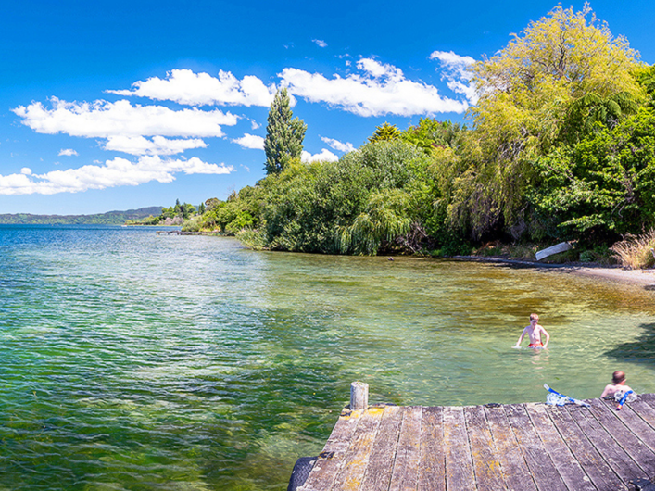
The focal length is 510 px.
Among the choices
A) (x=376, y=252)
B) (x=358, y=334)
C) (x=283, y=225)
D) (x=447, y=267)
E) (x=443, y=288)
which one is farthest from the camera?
(x=283, y=225)

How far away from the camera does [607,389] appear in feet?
23.0

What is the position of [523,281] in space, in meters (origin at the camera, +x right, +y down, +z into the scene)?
(8.84, 1.60, 22.75)

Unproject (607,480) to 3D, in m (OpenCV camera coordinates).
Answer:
(2.20, 1.85, 3.95)

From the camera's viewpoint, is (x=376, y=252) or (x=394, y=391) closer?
(x=394, y=391)

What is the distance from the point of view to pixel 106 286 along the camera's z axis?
76.5 ft

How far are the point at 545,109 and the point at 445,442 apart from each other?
30.3 m

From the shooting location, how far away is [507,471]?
13.5 ft

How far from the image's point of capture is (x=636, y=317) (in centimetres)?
1418

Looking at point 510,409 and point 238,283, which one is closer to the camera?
point 510,409

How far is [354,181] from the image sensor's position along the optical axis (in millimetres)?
43255

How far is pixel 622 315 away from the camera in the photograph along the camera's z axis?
14528 mm

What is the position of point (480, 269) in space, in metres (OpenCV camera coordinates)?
(8.61, 1.33, 28.54)

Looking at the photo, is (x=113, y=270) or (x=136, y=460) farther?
(x=113, y=270)

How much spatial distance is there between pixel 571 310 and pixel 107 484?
1380cm

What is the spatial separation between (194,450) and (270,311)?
997 centimetres

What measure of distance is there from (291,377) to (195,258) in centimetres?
3314

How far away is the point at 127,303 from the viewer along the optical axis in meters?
18.4

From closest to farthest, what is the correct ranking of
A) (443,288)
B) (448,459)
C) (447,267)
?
(448,459), (443,288), (447,267)

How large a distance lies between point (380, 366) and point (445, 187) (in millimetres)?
29058

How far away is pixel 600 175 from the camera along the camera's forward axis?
26.9 metres

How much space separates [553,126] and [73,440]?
30093 millimetres

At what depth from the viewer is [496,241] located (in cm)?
3736
